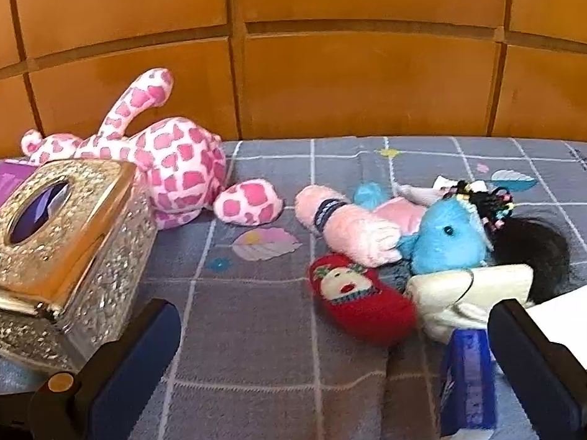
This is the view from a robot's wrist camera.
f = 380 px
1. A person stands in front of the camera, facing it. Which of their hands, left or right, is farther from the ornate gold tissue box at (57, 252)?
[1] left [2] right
[1]
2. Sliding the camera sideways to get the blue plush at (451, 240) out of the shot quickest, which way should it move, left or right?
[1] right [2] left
[2]
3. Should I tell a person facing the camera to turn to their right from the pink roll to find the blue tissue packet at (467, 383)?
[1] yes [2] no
[2]
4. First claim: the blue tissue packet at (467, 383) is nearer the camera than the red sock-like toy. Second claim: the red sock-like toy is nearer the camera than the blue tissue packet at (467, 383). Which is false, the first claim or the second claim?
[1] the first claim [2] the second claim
[2]
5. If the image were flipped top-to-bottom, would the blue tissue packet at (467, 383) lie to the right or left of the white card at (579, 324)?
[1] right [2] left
[2]
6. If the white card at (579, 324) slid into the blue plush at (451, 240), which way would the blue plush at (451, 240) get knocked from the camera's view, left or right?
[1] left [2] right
[1]
